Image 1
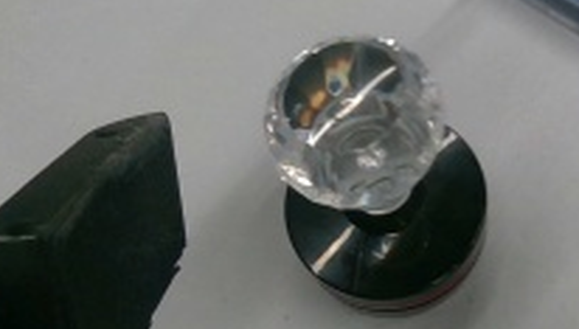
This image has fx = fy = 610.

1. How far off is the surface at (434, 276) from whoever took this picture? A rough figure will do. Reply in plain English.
From the lens, the surface at (434, 276) is about 146 millimeters away.
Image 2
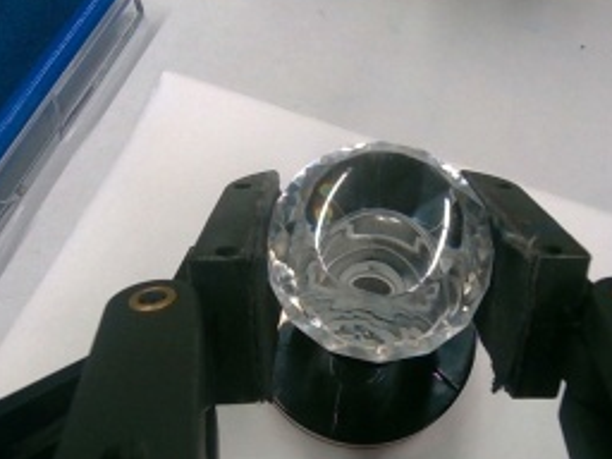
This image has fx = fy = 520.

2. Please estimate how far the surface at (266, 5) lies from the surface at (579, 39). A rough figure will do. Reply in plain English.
The straight-line distance between the surface at (266, 5) and the surface at (579, 39) is 113 millimeters.
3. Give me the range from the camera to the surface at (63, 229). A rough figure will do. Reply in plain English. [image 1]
The image puts the surface at (63, 229) at a depth of 73 millimeters.
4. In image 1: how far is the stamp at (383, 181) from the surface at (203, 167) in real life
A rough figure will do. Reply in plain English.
A string stretched from the surface at (203, 167) to the stamp at (383, 181) would measure 98 millimeters.
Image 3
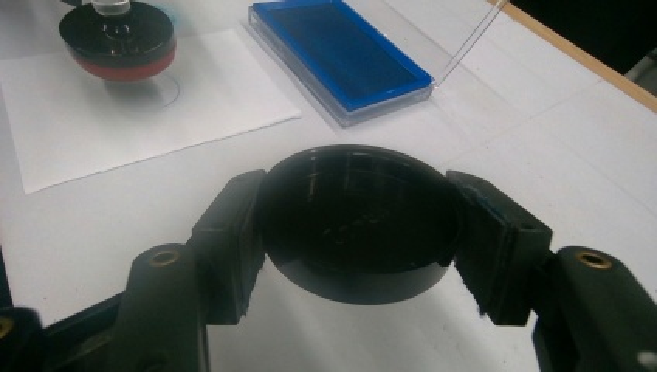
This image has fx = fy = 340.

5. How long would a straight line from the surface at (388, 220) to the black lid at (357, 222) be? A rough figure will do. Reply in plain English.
The 3D distance between the surface at (388, 220) and the black lid at (357, 222) comes to 10 millimeters.
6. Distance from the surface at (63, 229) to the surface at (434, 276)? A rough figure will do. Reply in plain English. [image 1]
Measured in 3D, the distance from the surface at (434, 276) to the surface at (63, 229) is 97 millimeters.
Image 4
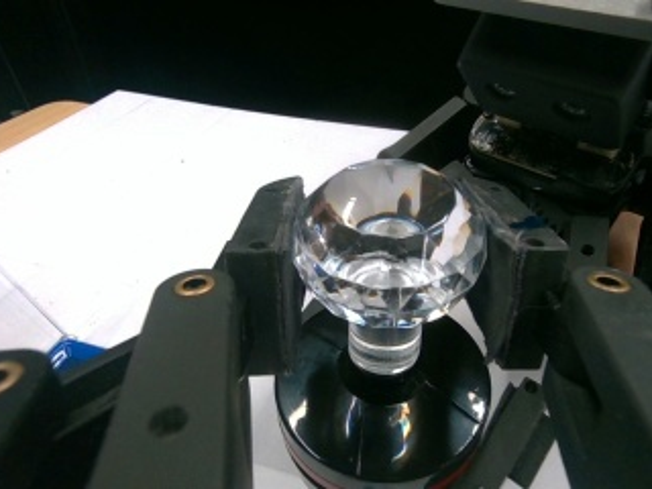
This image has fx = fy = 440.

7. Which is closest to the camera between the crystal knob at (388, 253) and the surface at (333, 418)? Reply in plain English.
Between the crystal knob at (388, 253) and the surface at (333, 418), the lens is nearest to the crystal knob at (388, 253).
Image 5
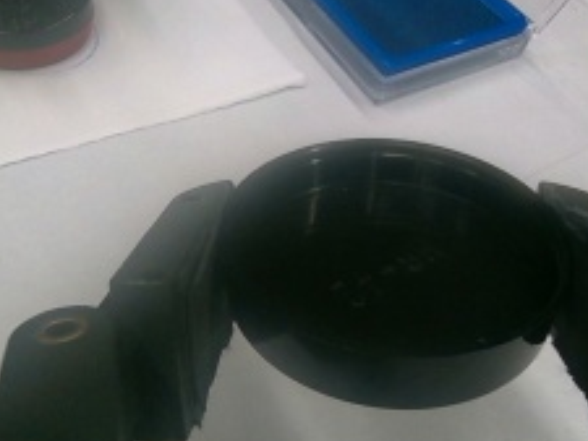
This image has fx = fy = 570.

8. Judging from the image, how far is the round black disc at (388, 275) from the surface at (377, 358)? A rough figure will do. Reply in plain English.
distance from the round black disc at (388, 275) to the surface at (377, 358) is roughly 26 millimeters
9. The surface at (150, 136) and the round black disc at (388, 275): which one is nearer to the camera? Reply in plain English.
Of the surface at (150, 136) and the round black disc at (388, 275), the shallower in depth is the round black disc at (388, 275).
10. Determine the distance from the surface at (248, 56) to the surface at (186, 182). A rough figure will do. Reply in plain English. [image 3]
The surface at (248, 56) and the surface at (186, 182) are 121 millimeters apart.
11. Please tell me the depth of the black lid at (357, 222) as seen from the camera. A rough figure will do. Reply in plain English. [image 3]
The range from the camera to the black lid at (357, 222) is 101 millimeters.
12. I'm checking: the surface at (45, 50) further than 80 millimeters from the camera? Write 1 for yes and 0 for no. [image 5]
1
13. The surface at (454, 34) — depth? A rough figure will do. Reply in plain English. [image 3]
The camera is separated from the surface at (454, 34) by 344 millimeters.
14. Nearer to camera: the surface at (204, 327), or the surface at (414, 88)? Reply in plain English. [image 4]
Between the surface at (414, 88) and the surface at (204, 327), the nearer to the camera turns out to be the surface at (204, 327).
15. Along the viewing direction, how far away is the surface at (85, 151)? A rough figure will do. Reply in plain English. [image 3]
The surface at (85, 151) appears at a camera distance of 176 millimeters.
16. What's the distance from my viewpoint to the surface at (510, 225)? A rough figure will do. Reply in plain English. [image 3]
The depth of the surface at (510, 225) is 73 millimeters.
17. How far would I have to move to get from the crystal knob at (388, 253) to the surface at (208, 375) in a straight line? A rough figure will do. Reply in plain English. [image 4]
A straight line from the crystal knob at (388, 253) to the surface at (208, 375) would be 40 millimeters long.
